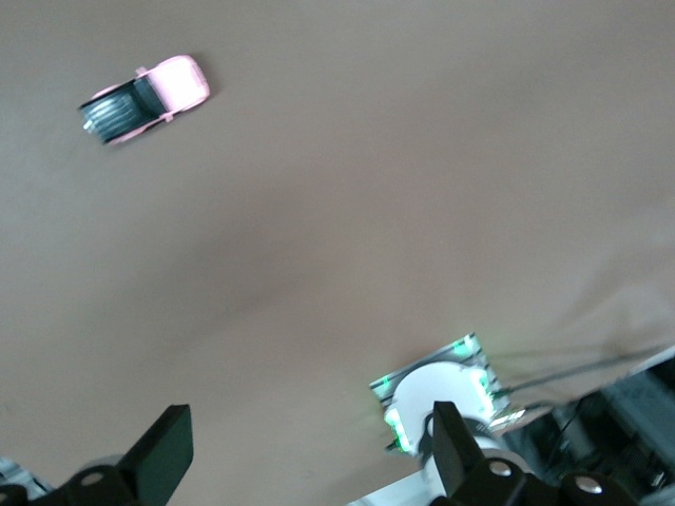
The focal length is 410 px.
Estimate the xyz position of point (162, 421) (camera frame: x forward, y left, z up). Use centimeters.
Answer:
(13.6, 6.0, -5.5)

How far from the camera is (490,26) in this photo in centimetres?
46.8

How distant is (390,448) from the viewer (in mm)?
772

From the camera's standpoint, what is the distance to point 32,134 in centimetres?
46.4

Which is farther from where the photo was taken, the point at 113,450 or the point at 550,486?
the point at 113,450

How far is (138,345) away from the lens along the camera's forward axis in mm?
602

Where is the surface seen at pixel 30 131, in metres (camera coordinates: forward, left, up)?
(0.462, 0.354, 0.144)

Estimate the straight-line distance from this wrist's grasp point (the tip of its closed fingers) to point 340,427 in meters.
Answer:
0.616

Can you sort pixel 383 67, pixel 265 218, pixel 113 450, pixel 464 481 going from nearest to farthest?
pixel 464 481
pixel 383 67
pixel 265 218
pixel 113 450

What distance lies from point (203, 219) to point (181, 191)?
44 millimetres

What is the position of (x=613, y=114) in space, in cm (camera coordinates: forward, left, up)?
(53.1, -35.7, 18.8)

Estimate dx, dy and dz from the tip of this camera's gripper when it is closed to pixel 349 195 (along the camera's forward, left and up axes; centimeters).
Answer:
(37.5, -2.2, 14.4)

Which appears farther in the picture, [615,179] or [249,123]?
[615,179]

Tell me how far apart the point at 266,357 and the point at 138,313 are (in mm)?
197

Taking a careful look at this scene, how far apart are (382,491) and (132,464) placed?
83.3 cm

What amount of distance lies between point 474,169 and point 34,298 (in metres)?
0.619

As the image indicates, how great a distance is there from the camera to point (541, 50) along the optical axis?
48.6cm

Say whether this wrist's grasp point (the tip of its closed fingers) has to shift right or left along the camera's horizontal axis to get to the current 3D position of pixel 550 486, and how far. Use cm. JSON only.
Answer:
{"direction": "right", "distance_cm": 6.5}

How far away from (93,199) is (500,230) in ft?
1.788

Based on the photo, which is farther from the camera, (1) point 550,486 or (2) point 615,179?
(2) point 615,179

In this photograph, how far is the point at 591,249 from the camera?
622 millimetres

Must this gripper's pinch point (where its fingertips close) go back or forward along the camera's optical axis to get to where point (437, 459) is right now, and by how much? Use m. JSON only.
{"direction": "back", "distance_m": 0.021}

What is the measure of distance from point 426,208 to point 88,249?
0.452m

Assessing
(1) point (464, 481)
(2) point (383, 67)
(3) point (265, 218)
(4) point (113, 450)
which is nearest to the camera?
(1) point (464, 481)

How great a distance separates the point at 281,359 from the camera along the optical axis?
0.646 metres

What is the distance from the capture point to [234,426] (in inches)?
27.49

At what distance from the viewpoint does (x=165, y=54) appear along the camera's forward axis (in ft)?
1.460
